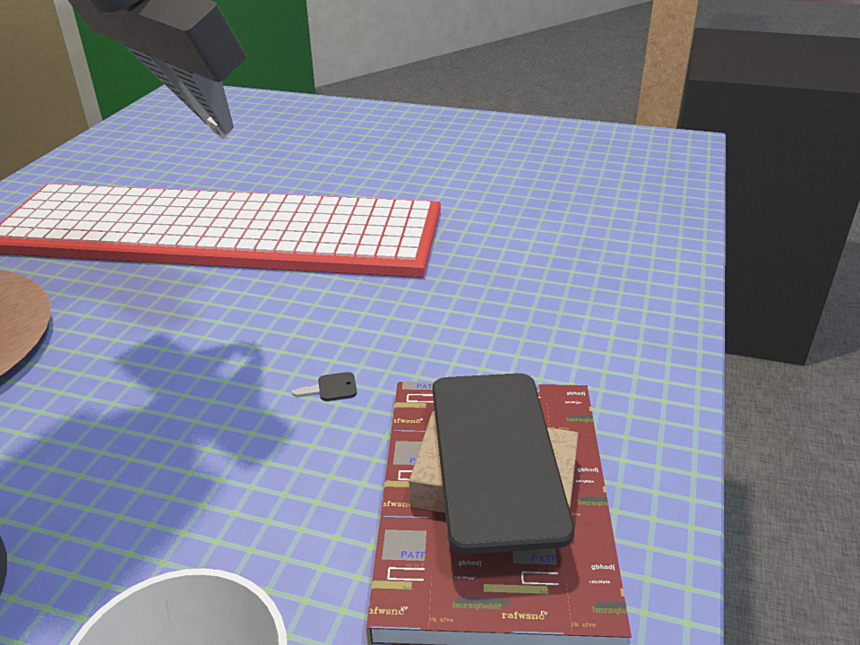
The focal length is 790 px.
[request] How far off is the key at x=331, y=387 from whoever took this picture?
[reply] 0.593 m.
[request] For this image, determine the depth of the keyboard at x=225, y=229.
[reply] 0.766 m.
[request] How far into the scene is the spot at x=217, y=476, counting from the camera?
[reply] 0.525 m.
